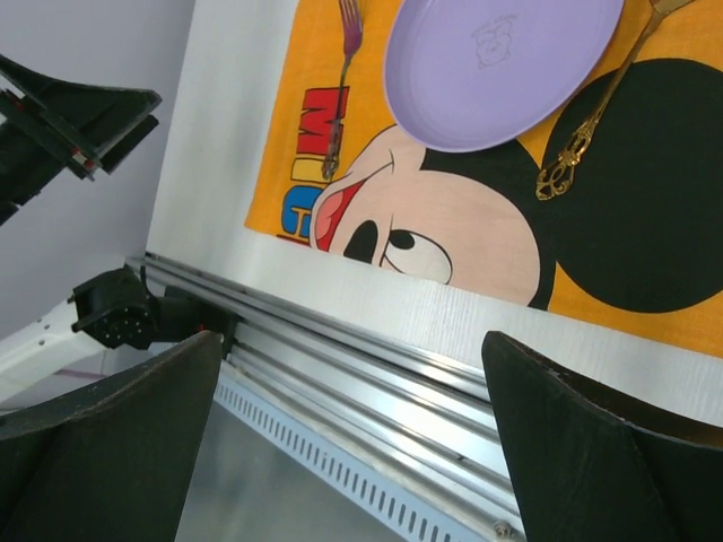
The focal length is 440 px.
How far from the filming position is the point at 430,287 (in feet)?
1.25

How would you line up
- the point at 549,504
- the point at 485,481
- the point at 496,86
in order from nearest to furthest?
the point at 549,504
the point at 485,481
the point at 496,86

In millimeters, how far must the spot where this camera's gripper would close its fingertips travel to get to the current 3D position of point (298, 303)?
353

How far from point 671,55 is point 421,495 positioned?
36.4cm

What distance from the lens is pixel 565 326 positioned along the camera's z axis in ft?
1.00

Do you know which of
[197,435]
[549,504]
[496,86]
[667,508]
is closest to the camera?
[667,508]

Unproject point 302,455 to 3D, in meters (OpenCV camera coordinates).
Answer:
(-0.062, 0.189, 0.461)

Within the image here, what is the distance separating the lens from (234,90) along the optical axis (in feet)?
2.10

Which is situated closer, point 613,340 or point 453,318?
point 613,340

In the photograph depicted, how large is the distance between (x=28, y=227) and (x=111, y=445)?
2.693 feet

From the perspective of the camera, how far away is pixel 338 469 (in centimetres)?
42.6

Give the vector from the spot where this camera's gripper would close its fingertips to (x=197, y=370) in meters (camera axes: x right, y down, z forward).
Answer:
(-0.043, 0.007, -0.024)

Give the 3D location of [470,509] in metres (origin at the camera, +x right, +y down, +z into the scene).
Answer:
(0.083, 0.179, 0.335)

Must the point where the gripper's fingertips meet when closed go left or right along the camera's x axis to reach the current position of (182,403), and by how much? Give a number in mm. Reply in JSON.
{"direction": "left", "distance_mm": 43}

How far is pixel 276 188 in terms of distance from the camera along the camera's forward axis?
0.55 meters

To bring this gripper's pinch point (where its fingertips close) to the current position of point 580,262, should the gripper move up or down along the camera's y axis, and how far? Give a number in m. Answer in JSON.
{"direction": "up", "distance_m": 0.029}

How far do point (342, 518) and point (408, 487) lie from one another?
88 mm

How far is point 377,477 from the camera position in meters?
0.39

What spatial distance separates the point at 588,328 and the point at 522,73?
0.20 metres

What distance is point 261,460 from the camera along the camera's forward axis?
19.82 inches

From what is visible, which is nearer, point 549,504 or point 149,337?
point 549,504

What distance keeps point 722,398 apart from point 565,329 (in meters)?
0.09

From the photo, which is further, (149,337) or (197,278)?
(197,278)

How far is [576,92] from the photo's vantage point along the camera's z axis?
1.035 feet

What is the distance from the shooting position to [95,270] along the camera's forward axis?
2.651 ft

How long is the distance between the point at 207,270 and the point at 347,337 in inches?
11.51

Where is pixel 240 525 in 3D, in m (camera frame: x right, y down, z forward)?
(-0.143, 0.295, 0.515)
